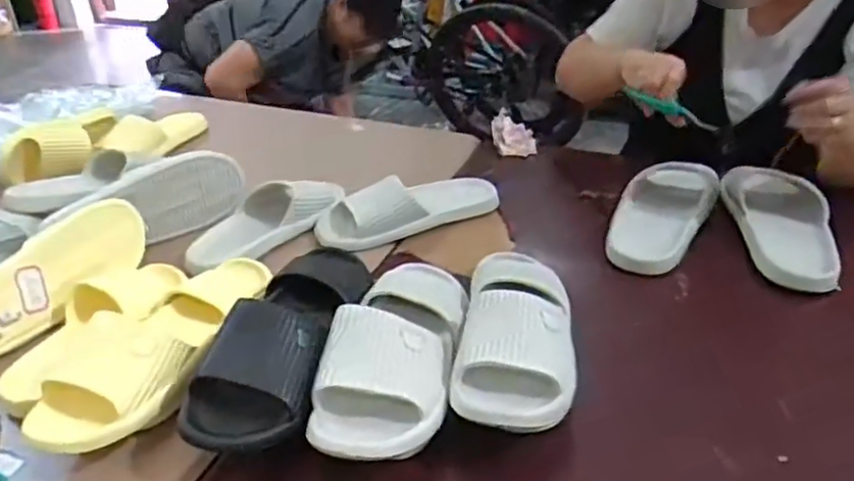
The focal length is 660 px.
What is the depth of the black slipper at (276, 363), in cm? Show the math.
Edges: (322, 248), (222, 452)
Actual size across the line of sight ≈ 22.4 cm
Apparent size = √((322 − 222)² + (452 − 248)²) = 227 px
Depth = focal length × actual size ÷ apparent size = 660 × 22.4 ÷ 227 = 65.1 cm
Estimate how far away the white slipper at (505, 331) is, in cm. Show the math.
Edges: (513, 251), (513, 432)
Actual size across the line of sight ≈ 17.9 cm
Apparent size = 432 − 251 = 181 px
Depth = focal length × actual size ÷ apparent size = 660 × 17.9 ÷ 181 = 65.3 cm
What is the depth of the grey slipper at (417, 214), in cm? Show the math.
Edges: (314, 235), (490, 182)
Actual size across the line of sight ≈ 25.9 cm
Apparent size = √((490 − 314)² + (235 − 182)²) = 184 px
Depth = focal length × actual size ÷ apparent size = 660 × 25.9 ÷ 184 = 92.9 cm
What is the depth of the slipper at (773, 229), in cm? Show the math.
Edges: (758, 167), (820, 293)
Actual size across the line of sight ≈ 18.0 cm
Apparent size = √((820 − 758)² + (293 − 167)²) = 140 px
Depth = focal length × actual size ÷ apparent size = 660 × 18.0 ÷ 140 = 84.9 cm
